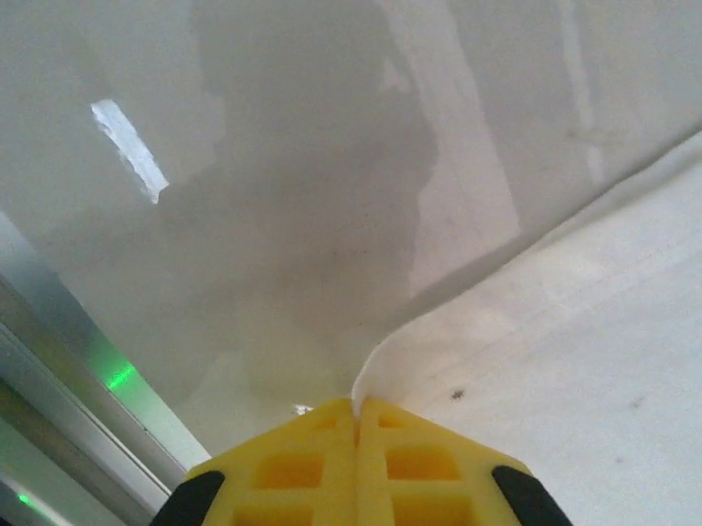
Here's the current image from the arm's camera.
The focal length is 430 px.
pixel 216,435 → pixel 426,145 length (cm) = 7.6
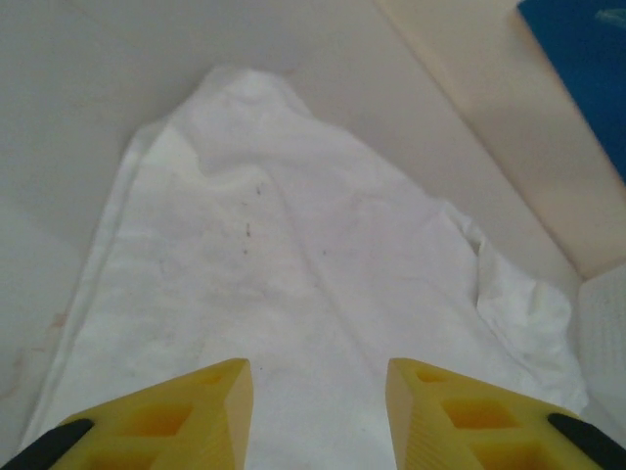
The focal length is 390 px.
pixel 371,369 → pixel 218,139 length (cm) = 22.0
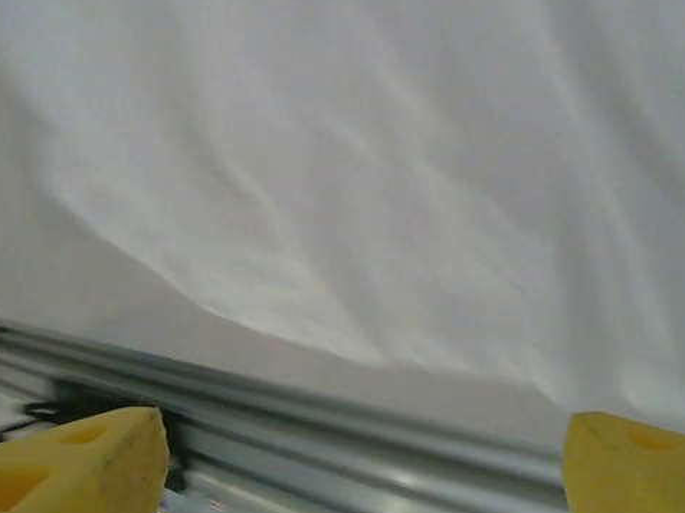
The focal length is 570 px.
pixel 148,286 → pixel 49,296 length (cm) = 16.9
